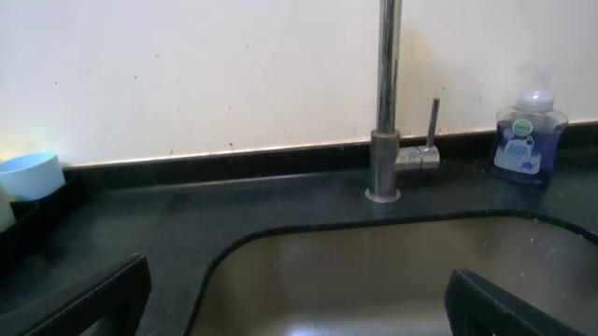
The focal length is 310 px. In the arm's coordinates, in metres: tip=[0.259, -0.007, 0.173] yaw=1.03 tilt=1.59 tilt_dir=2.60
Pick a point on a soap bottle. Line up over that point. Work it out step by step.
Soap bottle: at (530, 122)
Where the gripper would land: below the picture
Offset right in the picture ≈ 0.295 m
Offset up in the picture ≈ 0.323 m
Picture right, in the arm's axes = (cos(yaw), sin(yaw)) = (cos(1.03), sin(1.03)) = (0.515, 0.857)
Picture up, in the arm's axes = (-sin(yaw), cos(yaw)) = (-0.857, 0.515)
Move = offset right × picture right + offset up × picture up = 0.295 × (0.515, 0.857) + 0.323 × (-0.857, 0.515) = (-0.125, 0.419) m
New position = tip + move = (0.259, -0.007) + (-0.125, 0.419) = (0.134, 0.412) m
Distance to move = √((-0.125)² + 0.419²) = 0.437 m
Lined up before moving (within 0.02 m)? 0.437 ≥ 0.02, so no
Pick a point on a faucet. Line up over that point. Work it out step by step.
Faucet: at (393, 160)
Where the gripper would land: below the picture
Offset right in the picture ≈ 0.106 m
Offset up in the picture ≈ 0.289 m
Picture right, in the arm's axes = (cos(yaw), sin(yaw)) = (cos(1.03), sin(1.03)) = (0.515, 0.857)
Picture up, in the arm's axes = (-sin(yaw), cos(yaw)) = (-0.857, 0.515)
Move = offset right × picture right + offset up × picture up = 0.106 × (0.515, 0.857) + 0.289 × (-0.857, 0.515) = (-0.193, 0.240) m
New position = tip + move = (0.259, -0.007) + (-0.193, 0.240) = (0.066, 0.233) m
Distance to move = √((-0.193)² + 0.240²) = 0.308 m
Lined up before moving (within 0.02 m)? 0.308 ≥ 0.02, so no
